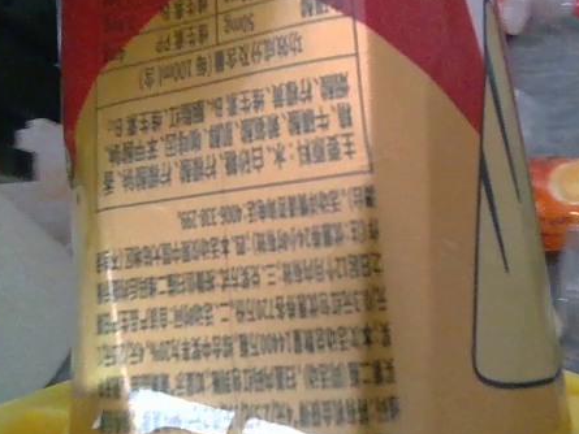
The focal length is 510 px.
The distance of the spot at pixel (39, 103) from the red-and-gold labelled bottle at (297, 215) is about 12.0 cm.
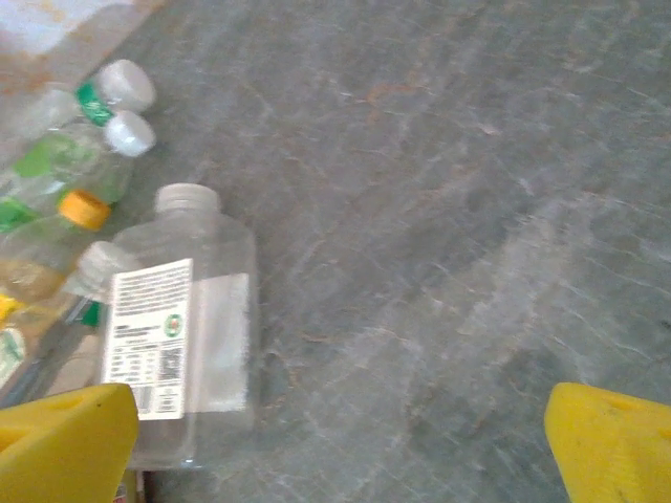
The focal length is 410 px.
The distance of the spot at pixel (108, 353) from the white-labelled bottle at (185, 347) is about 5.7 cm.
